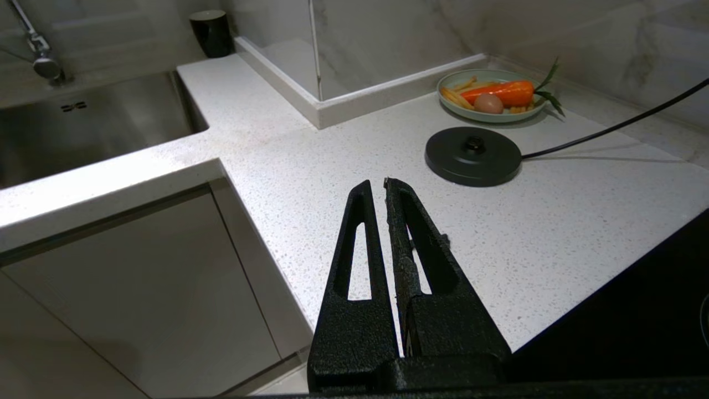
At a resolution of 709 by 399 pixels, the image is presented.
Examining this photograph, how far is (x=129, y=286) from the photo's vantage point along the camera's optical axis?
2.060 ft

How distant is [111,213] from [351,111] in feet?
1.355

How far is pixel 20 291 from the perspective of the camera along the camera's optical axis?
53.4cm

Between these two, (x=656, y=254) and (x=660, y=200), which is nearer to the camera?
(x=656, y=254)

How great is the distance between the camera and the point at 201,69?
0.850 metres

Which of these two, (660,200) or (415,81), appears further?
(415,81)

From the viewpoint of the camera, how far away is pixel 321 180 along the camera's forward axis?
0.510m

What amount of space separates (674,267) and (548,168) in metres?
0.189

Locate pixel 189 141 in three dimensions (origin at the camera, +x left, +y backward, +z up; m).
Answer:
(0.284, -0.604, 0.100)

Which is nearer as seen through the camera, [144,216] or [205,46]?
[144,216]

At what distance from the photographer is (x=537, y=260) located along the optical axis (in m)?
0.390

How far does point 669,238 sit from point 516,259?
184mm

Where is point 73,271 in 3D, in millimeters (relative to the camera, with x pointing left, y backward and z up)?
(449, -560, -113)

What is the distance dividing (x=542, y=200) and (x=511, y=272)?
13.6 cm

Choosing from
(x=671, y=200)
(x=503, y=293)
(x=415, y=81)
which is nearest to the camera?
(x=503, y=293)

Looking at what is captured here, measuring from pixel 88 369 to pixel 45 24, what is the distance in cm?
74.8

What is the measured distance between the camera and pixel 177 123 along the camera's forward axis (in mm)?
958

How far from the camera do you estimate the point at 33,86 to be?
0.796m

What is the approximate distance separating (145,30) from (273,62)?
417mm

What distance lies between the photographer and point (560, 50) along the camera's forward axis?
2.060ft

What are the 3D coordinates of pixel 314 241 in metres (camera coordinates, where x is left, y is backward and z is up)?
(0.049, -0.423, -0.048)

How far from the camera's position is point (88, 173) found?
1.794ft

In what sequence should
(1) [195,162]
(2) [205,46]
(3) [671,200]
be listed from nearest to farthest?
1. (3) [671,200]
2. (1) [195,162]
3. (2) [205,46]
